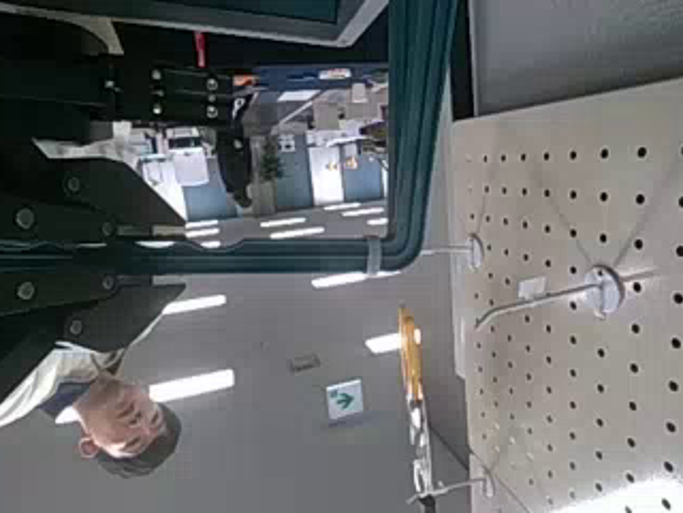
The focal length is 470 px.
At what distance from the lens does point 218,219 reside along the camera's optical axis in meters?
6.794

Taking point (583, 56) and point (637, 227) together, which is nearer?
point (637, 227)

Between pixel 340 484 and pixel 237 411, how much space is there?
3.075ft

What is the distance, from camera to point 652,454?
11.63 inches

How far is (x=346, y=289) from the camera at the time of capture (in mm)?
4576

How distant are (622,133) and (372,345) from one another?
3.598 m

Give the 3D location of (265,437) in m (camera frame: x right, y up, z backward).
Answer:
(-0.506, -1.221, -3.145)

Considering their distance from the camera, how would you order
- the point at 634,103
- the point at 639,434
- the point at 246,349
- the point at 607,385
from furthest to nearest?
1. the point at 246,349
2. the point at 607,385
3. the point at 639,434
4. the point at 634,103

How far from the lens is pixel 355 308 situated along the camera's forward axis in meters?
4.256

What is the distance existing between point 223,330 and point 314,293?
922mm

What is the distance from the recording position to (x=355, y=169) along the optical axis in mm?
6605

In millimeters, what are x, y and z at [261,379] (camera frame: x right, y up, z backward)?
(-607, -945, -3593)

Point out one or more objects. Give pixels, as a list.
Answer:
- person (116, 420)

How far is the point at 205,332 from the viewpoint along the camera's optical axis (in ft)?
13.679

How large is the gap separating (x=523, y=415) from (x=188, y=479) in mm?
2990

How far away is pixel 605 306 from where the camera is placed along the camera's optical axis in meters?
0.314

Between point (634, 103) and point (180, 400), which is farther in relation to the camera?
point (180, 400)

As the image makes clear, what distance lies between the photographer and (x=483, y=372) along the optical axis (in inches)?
19.99
